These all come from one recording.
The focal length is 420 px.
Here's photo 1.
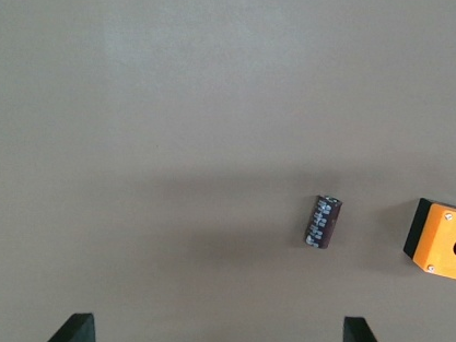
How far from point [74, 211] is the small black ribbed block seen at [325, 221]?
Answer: roughly 0.31 m
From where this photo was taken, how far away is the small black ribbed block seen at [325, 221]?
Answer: roughly 0.50 m
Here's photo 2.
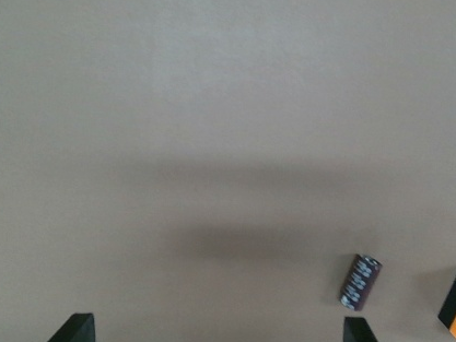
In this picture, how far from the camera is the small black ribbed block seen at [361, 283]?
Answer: roughly 0.48 m
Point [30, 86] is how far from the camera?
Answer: roughly 0.48 m
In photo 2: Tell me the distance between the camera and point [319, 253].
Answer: roughly 0.50 m
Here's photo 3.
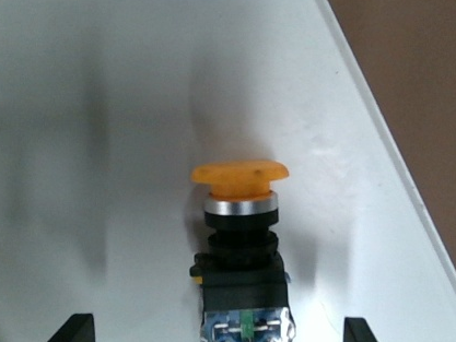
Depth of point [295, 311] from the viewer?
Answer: roughly 0.18 m
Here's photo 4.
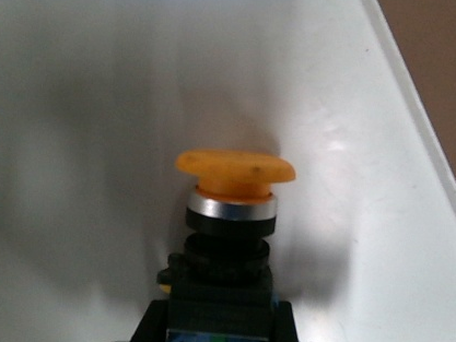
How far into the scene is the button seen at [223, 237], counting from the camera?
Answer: roughly 0.14 m
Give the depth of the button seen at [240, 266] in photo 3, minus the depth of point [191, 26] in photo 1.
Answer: -0.33 m
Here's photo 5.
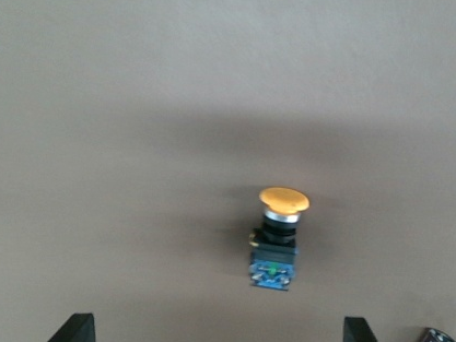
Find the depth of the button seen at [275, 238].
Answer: roughly 0.33 m
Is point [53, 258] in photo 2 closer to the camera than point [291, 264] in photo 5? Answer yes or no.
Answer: no
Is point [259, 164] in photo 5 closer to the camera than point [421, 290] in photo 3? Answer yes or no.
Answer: no
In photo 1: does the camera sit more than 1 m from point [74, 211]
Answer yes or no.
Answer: no
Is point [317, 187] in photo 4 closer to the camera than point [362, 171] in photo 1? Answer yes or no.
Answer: yes
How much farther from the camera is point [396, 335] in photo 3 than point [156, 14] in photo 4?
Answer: 0.03 m
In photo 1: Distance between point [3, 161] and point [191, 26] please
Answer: roughly 0.28 m
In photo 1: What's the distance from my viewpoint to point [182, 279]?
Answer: roughly 0.55 m
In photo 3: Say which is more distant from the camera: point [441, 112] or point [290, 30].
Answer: point [441, 112]
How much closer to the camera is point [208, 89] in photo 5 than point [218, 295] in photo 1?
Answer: 0.22 m
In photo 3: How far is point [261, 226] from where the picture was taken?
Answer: roughly 0.16 m
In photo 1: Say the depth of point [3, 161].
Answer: roughly 0.52 m
